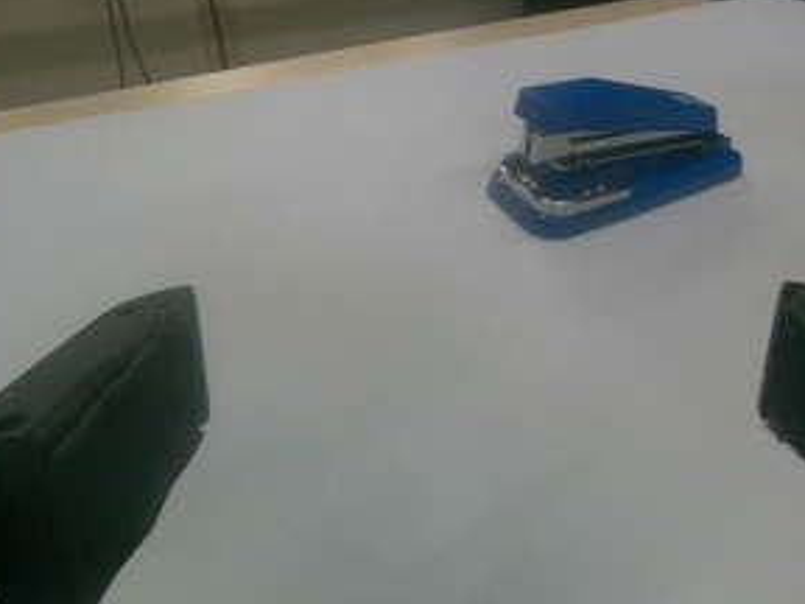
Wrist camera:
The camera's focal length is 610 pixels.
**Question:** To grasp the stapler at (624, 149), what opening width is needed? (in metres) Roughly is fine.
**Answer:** roughly 0.07 m

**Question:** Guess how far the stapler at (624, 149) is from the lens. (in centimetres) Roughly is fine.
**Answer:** Close to 29 cm.

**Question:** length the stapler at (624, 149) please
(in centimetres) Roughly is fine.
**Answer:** Approximately 12 cm.

